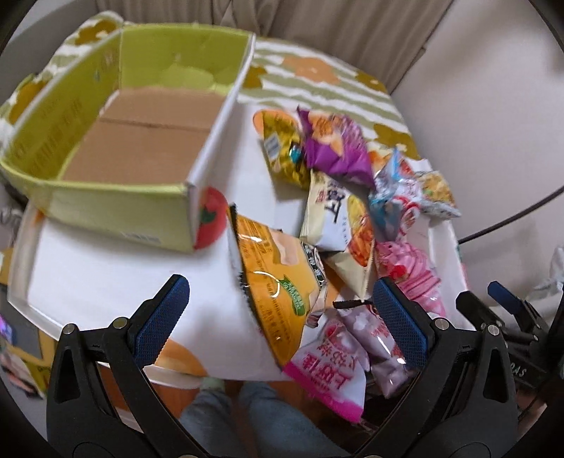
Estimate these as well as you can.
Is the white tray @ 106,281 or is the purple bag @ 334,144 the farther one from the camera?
The more distant is the purple bag.
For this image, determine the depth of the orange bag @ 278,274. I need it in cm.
Estimated at 13.7 cm.
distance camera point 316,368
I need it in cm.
It's roughly 15.9 cm from the lens.
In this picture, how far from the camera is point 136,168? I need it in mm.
I'd estimate 227 mm.
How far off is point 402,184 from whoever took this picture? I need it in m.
The depth is 0.256 m.
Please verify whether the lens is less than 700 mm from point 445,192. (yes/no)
Yes.
